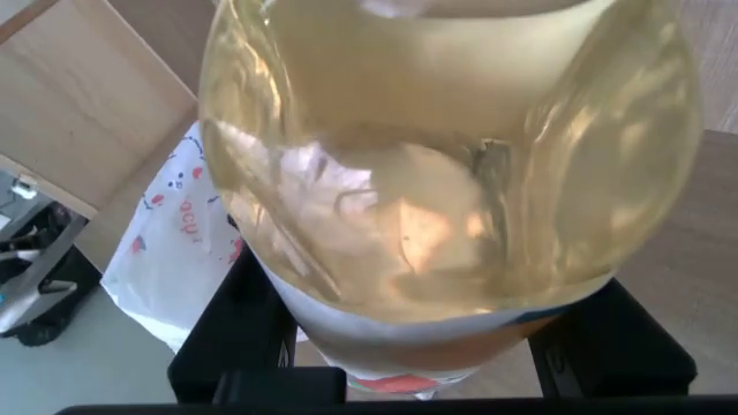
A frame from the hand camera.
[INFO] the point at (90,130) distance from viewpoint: 61.7cm
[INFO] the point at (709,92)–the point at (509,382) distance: 31.0cm
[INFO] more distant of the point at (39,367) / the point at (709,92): the point at (39,367)
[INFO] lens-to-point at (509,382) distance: 30.8cm
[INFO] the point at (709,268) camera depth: 30.7cm
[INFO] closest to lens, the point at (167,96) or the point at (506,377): the point at (506,377)
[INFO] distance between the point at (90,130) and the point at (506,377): 70.2cm
